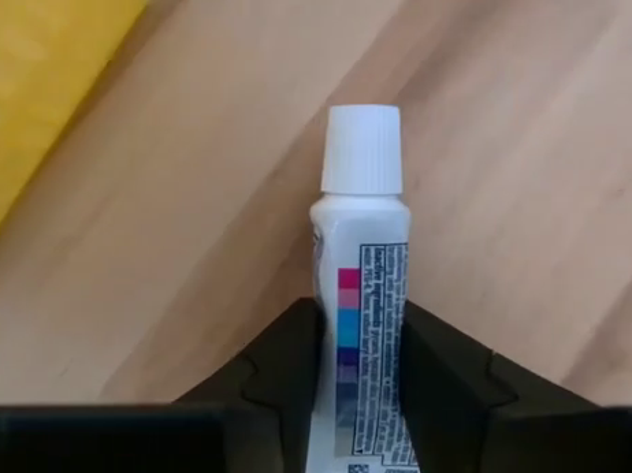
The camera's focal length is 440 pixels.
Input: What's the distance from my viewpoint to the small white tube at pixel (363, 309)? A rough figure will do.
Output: About 9 centimeters from the camera.
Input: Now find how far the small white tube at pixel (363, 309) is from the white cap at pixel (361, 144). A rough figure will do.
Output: Best guess: 3 centimeters.
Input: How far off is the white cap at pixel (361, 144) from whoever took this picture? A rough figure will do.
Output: 9 centimeters.
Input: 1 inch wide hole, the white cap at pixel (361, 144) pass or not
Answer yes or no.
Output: yes
